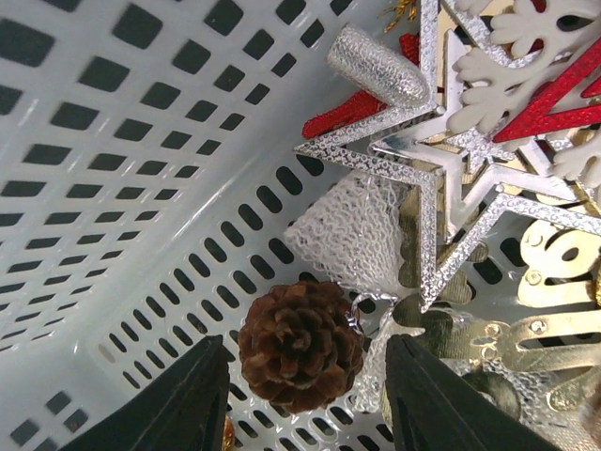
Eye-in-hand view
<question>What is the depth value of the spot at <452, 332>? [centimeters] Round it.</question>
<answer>Depth: 11 cm.</answer>
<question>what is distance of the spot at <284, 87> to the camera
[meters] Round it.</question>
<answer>The spot at <284, 87> sits about 0.10 m away.</answer>
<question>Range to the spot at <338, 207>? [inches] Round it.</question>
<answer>I'd say 4 in.</answer>
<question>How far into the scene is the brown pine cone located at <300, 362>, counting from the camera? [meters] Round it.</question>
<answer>It's 0.10 m away.</answer>
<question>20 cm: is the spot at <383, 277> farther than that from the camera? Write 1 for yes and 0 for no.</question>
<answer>0</answer>
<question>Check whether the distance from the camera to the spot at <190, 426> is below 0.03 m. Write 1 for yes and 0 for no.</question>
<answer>0</answer>
